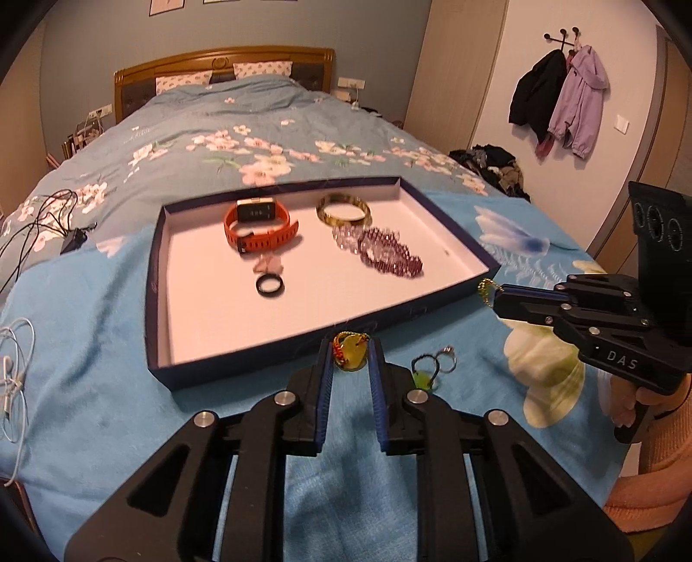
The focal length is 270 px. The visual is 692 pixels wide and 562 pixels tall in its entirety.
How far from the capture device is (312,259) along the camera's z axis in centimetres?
23.9

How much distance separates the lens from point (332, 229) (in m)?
0.270

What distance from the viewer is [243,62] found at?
1.348 metres

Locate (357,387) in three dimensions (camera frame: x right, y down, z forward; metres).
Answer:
(0.006, 0.070, 0.161)

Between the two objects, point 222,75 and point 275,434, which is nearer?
point 275,434

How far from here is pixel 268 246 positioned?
232mm

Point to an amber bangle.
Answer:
(344, 210)

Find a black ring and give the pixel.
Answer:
(270, 285)

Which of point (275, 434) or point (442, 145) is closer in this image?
point (275, 434)

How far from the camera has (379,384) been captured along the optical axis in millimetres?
87

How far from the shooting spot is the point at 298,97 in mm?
1395

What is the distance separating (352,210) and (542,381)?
27.3 cm

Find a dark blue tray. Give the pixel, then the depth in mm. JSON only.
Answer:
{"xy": [242, 368], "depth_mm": 147}

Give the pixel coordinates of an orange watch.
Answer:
(260, 227)

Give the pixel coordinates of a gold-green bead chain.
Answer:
(487, 290)

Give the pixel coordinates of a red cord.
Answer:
(350, 357)

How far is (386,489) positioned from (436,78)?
262.8 centimetres

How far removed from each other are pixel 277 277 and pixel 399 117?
8.959 feet

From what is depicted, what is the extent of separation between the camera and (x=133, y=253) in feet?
0.646

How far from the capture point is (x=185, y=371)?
0.123 metres

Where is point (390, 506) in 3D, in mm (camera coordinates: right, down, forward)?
(23, 127, 107)

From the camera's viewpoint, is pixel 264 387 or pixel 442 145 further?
pixel 442 145

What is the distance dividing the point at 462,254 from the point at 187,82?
204.5cm
